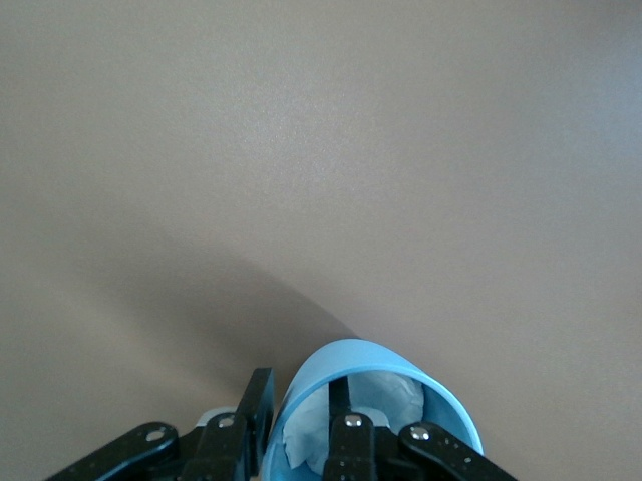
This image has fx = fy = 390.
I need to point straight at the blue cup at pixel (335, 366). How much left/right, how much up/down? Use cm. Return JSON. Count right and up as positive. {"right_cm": 1.5, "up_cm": 1.3}
